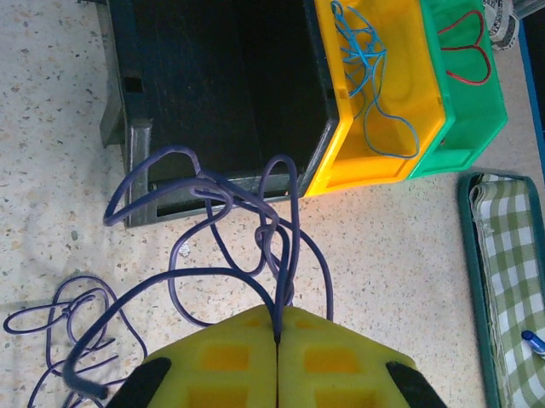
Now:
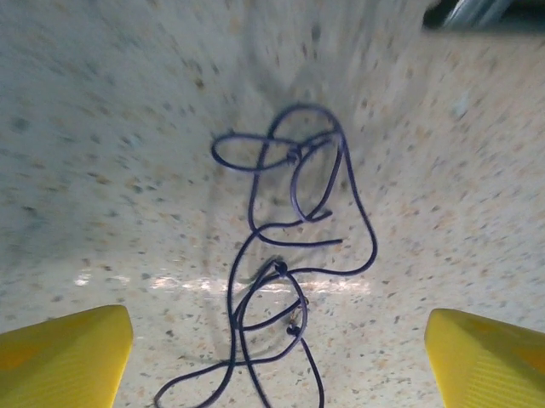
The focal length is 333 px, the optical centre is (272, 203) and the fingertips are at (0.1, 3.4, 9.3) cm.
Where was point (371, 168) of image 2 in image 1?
[136, 302]
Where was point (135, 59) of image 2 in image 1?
out of view
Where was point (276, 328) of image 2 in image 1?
out of view
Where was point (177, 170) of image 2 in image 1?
out of view
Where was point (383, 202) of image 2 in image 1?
[152, 320]
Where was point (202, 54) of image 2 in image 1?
out of view
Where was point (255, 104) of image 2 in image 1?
[40, 286]
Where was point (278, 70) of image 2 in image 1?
[52, 262]
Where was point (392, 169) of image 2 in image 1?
[151, 298]
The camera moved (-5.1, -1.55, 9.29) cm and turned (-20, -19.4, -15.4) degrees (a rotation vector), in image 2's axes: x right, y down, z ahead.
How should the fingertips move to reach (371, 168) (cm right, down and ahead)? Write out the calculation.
In image 1: (136, 302)
Lens distortion: small
With the camera's turn undone = (136, 302) rotated by (20, 19.4, 15.4) degrees = (253, 159)
Shift in x = 253 - 371 = -118 px
Pixels from centre = 253 - 272 = -19 px
Depth = (focal length * move right - pixels from centre * move ahead) / shift = (333 * (-5.1) - (-19) * 9.29) / (-118) = (-1698.3 - (-176.51)) / (-118) = -1521.79 / (-118) = 12.9 cm
Right of the camera = (x - centre x) * depth / focal length = (371 - 272) * 12.9 / 333 = 3.8 cm
Down from the camera = (y - centre y) * depth / focal length = (168 - 203) * 12.9 / 333 = -1.4 cm
Offset = (right, down, depth) - fingertips = (3.8, -1.4, 12.9) - (0.1, 3.4, 9.3) = (3.7, -4.8, 3.6) cm
Would closing now pinch that exact spot? no
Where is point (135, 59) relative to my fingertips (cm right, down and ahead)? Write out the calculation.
In image 1: out of view, so can't triangulate
Depth by eye ~ 9.8 cm
Right of the camera = (x - centre x) * depth / focal length = (135 - 272) * 9.8 / 333 = -4.0 cm
Down from the camera = (y - centre y) * depth / focal length = (59 - 203) * 9.8 / 333 = -4.2 cm
Offset = (right, down, depth) - fingertips = (-4.0, -4.2, 9.8) - (0.1, 3.4, 9.3) = (-4.1, -7.6, 0.5) cm
Would closing now pinch that exact spot? no
